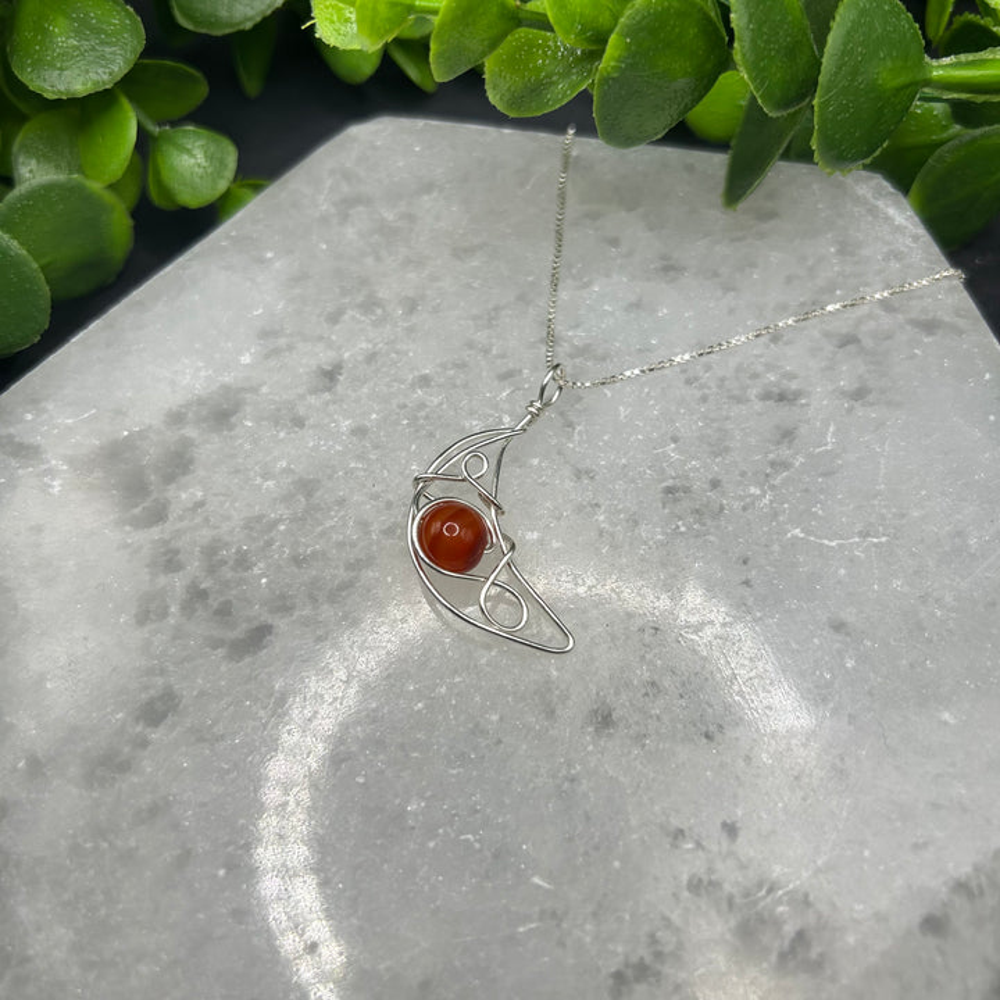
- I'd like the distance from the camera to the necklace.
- Approximately 0.23m.
